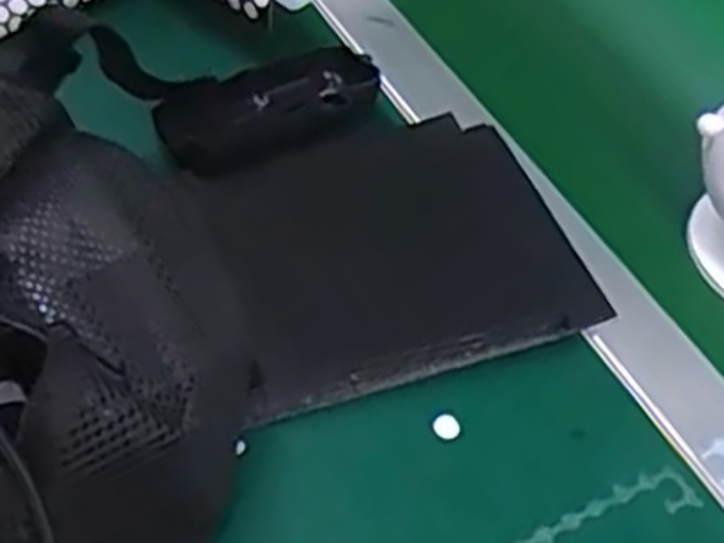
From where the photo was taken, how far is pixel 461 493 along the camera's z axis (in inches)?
16.76

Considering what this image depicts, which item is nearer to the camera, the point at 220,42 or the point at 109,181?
the point at 109,181

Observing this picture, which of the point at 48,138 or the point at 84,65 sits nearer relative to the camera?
the point at 48,138

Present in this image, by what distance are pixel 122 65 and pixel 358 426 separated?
193 millimetres

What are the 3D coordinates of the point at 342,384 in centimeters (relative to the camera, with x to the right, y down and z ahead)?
(-0.8, 4.5, 43.5)

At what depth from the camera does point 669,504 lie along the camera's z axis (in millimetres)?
431

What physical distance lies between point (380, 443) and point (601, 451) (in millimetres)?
90

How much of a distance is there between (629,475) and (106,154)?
24.4cm

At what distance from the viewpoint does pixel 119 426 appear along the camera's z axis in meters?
0.328

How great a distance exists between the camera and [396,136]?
1.692 feet

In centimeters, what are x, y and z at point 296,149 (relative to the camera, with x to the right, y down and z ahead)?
(-3.2, -5.8, 50.3)

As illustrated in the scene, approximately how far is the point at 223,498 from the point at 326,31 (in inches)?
9.77

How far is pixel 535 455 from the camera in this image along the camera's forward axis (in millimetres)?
439

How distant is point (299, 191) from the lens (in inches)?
19.28

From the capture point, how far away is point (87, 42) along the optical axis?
1.504 ft

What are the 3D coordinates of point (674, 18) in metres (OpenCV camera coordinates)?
(0.418, -0.340, 1.423)

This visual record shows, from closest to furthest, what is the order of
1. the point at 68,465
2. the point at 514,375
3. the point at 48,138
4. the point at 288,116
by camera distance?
the point at 68,465
the point at 48,138
the point at 514,375
the point at 288,116

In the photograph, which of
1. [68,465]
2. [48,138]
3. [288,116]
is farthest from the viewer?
[288,116]

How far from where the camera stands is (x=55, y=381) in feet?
1.045

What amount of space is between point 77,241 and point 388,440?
14.7 centimetres

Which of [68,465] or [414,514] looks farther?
[414,514]

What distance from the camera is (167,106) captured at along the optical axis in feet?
1.658
